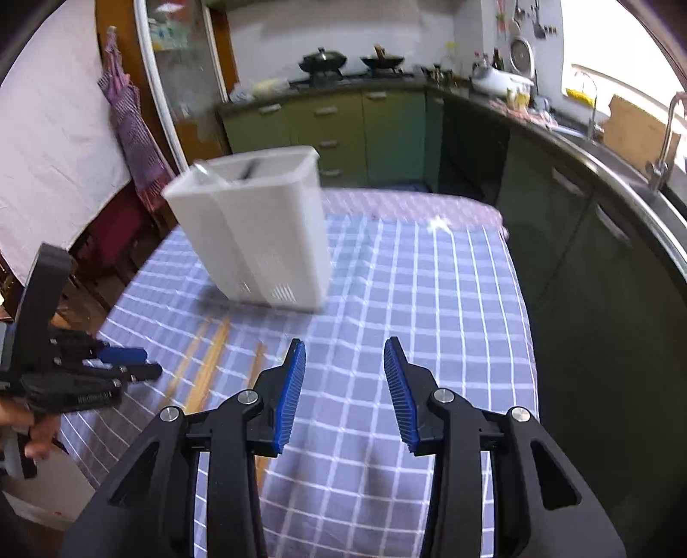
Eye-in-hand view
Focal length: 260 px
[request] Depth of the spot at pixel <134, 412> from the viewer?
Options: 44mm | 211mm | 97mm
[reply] 211mm
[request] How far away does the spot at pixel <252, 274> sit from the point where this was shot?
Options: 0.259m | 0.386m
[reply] 0.259m
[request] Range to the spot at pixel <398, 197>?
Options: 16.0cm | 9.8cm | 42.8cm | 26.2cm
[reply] 42.8cm
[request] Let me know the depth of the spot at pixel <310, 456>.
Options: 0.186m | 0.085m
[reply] 0.186m
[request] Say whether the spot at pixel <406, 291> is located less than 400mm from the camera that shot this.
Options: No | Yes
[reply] Yes
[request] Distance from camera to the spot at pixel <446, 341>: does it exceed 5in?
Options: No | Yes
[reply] Yes
